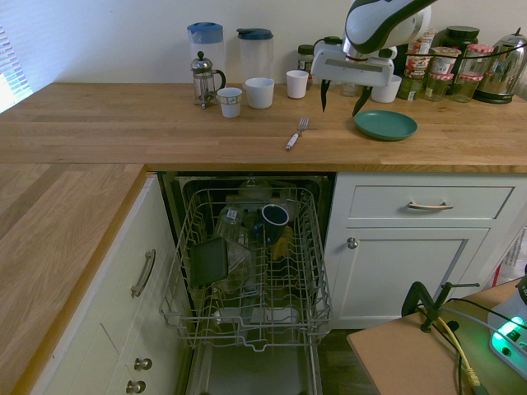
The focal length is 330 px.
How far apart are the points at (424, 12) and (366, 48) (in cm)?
13.3
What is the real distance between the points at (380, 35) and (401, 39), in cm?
7.5
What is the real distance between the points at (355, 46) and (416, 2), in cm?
13.0
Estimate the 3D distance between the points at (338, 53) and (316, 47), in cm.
5.4
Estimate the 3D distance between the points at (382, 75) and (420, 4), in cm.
28.3
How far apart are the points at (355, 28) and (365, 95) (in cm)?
26.6
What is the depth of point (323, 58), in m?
0.794
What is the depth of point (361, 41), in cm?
61.6
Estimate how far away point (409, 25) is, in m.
0.620
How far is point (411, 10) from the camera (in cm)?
53.7
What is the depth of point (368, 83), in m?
0.823
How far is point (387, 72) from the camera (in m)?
0.794
